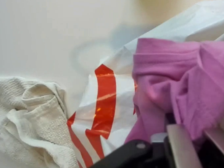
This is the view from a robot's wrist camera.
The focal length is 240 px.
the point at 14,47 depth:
52 centimetres
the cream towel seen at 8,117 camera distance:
49 centimetres
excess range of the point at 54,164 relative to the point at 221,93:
35 centimetres
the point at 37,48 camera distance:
50 centimetres
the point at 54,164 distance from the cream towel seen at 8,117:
13 centimetres
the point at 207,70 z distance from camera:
13 centimetres
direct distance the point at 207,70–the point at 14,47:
46 centimetres
